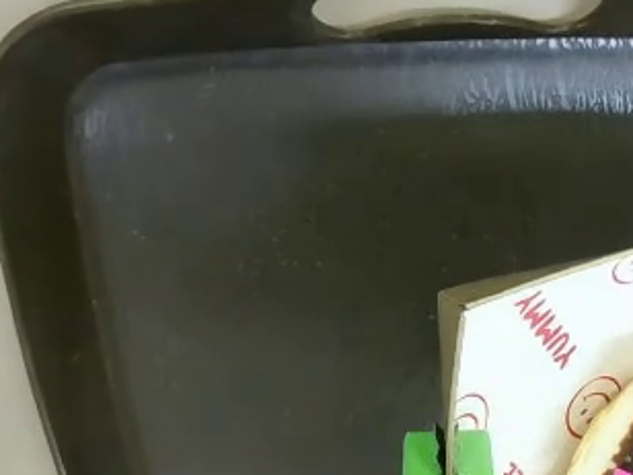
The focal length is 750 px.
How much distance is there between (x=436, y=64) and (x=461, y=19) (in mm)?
16

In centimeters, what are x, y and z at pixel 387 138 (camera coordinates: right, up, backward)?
(2.2, 3.1, -23.0)

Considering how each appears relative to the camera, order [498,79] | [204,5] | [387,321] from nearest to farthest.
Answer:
1. [204,5]
2. [498,79]
3. [387,321]

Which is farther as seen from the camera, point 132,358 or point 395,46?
point 132,358

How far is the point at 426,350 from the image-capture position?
25.2cm

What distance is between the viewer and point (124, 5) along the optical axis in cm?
20.0

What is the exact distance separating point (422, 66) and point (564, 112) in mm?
48

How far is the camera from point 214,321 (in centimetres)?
25.1

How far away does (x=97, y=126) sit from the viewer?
233mm

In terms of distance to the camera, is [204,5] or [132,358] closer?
[204,5]

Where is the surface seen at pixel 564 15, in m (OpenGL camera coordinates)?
(0.074, 0.069, -0.213)

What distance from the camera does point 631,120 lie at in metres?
0.22

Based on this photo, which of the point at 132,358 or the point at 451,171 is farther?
the point at 132,358

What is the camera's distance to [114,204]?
0.24 meters

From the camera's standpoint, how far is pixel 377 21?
21.7 centimetres

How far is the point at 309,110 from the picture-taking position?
22.8 cm

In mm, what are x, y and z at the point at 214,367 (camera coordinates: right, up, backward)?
(-36, -45, -257)

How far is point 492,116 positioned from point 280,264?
83 millimetres

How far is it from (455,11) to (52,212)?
0.14 meters

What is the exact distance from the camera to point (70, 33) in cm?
20.7

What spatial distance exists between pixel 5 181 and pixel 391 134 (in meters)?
0.12

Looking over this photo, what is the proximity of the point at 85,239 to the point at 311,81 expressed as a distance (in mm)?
92

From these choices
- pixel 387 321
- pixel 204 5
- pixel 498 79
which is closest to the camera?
pixel 204 5
